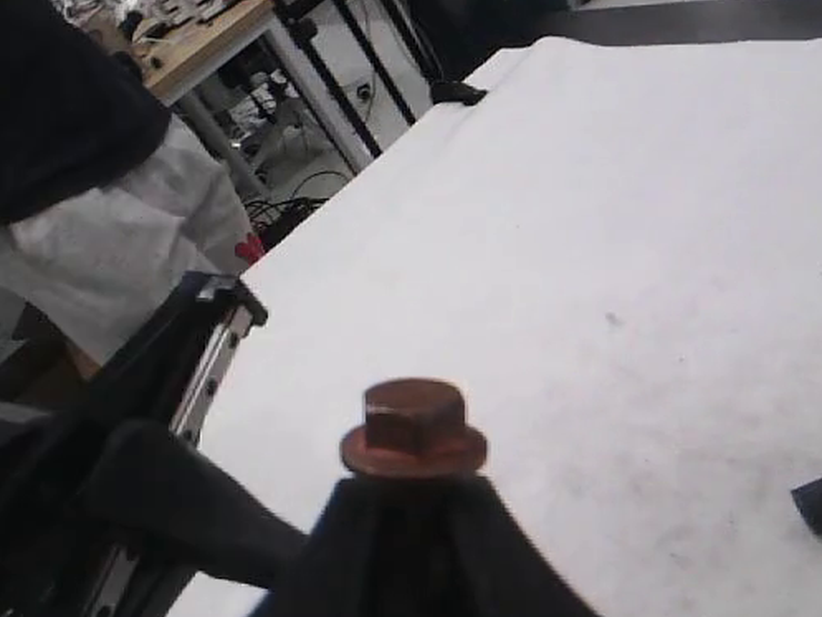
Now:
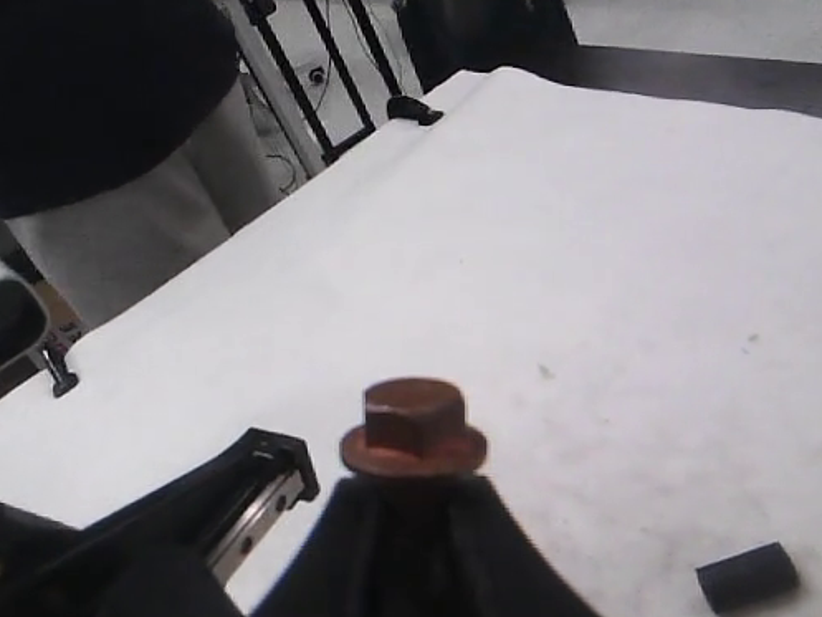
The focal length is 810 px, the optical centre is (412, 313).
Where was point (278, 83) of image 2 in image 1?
[328, 102]
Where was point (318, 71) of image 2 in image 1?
[365, 88]
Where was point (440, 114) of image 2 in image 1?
[484, 93]
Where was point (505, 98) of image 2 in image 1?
[548, 67]
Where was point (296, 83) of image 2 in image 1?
[345, 100]
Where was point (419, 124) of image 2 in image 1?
[464, 105]
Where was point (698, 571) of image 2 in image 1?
[794, 493]
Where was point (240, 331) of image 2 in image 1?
[304, 320]
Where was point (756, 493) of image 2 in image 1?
out of view
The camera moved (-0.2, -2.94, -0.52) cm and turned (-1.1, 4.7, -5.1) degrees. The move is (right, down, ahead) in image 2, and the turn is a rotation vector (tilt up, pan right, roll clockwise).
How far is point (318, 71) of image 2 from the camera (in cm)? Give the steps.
Match in image 1: (365, 88)
Lens distortion: small
Corrected for the turn = (365, 88) rotated by (1.1, -4.7, 5.1) degrees = (319, 63)
Shift in y = 63 - 71 = -8 px, too small to triangulate
Estimated depth ≈ 282.7 cm
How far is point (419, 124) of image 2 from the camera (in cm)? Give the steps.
Match in image 1: (464, 105)
Lens distortion: small
Corrected for the turn = (464, 105) rotated by (1.1, -4.7, 5.1) degrees = (417, 91)
Shift in y = 91 - 124 = -33 px
Pixels from centre = 91 - 313 = -222 px
Depth = (focal length * move down - pixels from centre * move ahead) / shift = (810 * (-2.94) - (-222) * (-0.52)) / (-33) = (-2381.4 - 115.44) / (-33) = -2496.84 / (-33) = 75.7 cm
